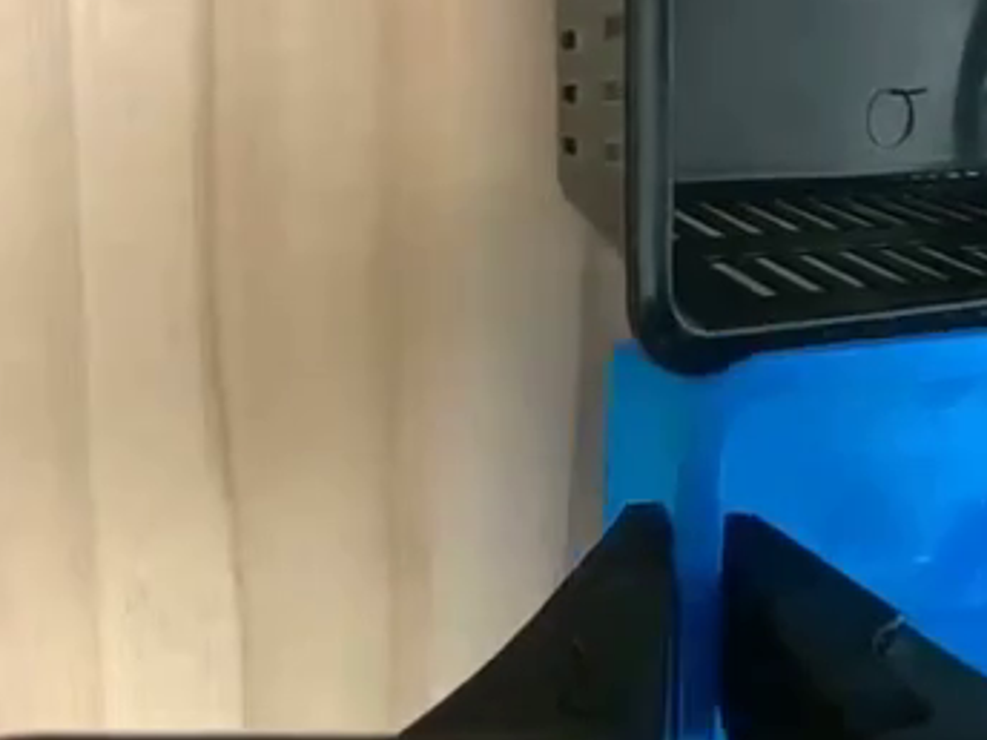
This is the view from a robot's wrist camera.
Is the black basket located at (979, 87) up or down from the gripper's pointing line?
Up
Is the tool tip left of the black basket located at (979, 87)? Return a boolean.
True
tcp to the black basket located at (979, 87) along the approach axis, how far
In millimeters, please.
~83 mm
